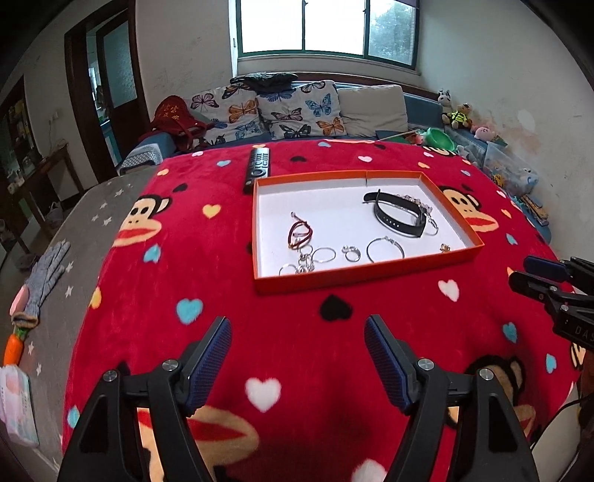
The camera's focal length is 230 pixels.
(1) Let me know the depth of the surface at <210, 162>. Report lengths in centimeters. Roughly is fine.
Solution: 44cm
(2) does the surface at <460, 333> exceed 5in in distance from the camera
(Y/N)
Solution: Y
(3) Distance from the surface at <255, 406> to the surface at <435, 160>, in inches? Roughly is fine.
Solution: 25in
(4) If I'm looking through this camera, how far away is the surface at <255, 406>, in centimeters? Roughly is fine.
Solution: 16cm
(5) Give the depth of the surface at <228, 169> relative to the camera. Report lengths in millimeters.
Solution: 412mm
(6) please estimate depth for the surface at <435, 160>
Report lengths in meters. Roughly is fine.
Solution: 0.48m
